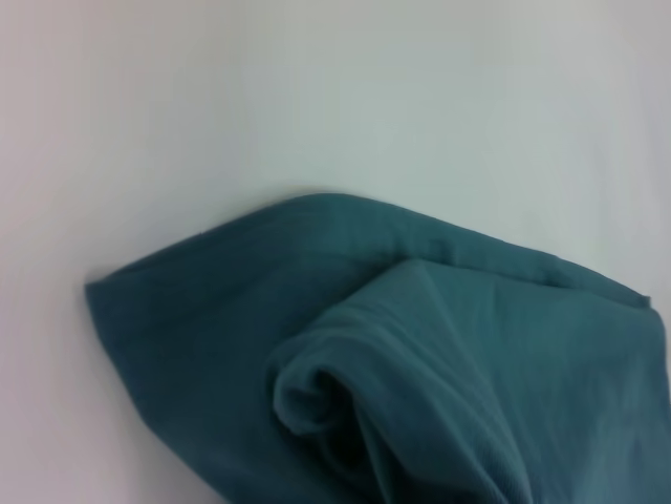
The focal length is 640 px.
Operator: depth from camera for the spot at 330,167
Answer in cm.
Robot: 29.8 cm
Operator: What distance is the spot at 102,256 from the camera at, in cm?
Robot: 21.2 cm
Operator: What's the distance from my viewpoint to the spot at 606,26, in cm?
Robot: 62.6 cm
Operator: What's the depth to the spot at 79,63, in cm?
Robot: 21.6 cm
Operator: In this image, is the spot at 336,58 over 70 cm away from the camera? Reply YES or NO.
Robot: NO
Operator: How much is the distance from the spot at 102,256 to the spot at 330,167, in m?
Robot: 0.122 m
